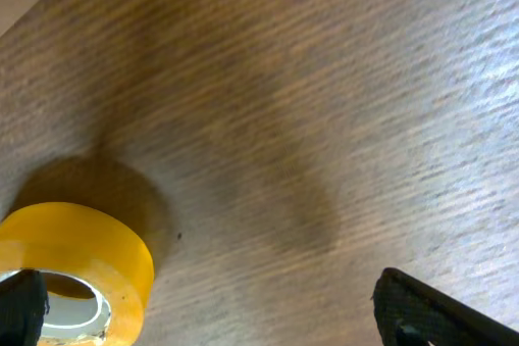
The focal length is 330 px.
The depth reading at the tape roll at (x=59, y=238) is 9 cm.
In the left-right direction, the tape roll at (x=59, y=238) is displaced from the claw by 4 cm to the left.
